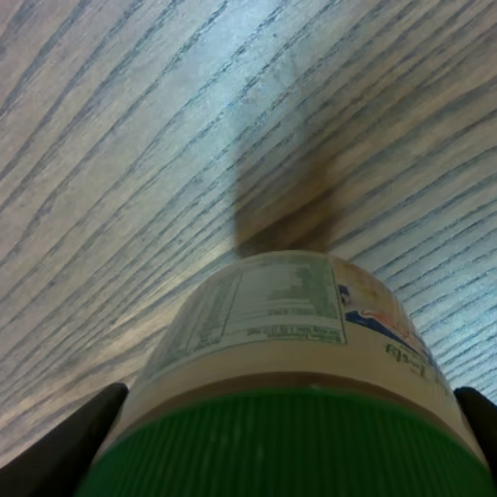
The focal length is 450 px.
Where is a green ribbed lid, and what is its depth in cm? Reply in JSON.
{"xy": [268, 442], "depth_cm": 5.7}
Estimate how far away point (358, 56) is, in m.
0.14
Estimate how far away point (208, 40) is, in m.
0.14
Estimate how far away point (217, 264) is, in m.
0.17
